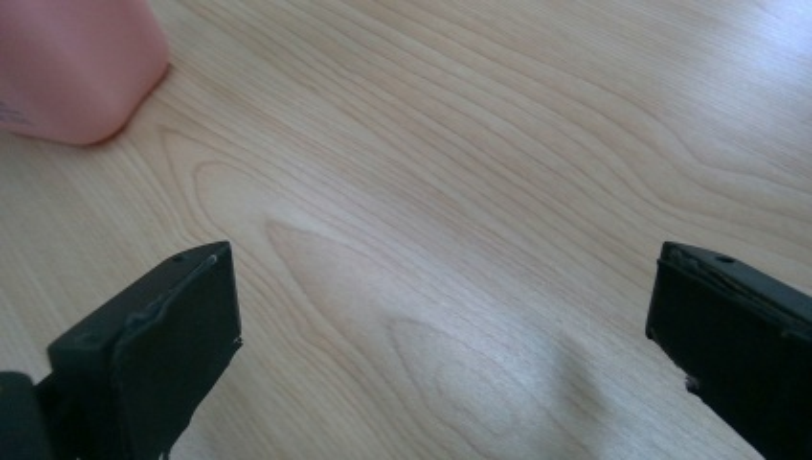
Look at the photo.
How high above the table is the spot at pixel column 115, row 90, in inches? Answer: 0.6
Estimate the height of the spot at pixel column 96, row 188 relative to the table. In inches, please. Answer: 0.0
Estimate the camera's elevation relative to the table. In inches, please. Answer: 4.9
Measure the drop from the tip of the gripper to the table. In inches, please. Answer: 0.9
